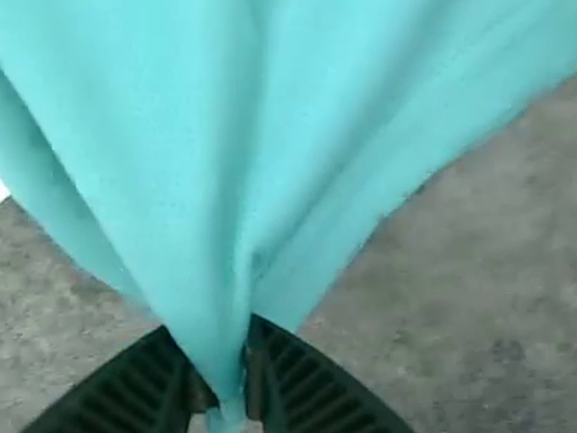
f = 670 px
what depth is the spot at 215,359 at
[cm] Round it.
Around 13 cm

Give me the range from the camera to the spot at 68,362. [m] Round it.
Around 0.18 m

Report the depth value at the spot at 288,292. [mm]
Around 160 mm

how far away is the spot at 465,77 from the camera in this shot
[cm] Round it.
Around 16 cm

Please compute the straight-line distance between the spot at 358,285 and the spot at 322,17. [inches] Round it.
Around 3 in

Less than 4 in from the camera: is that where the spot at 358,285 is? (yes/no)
No

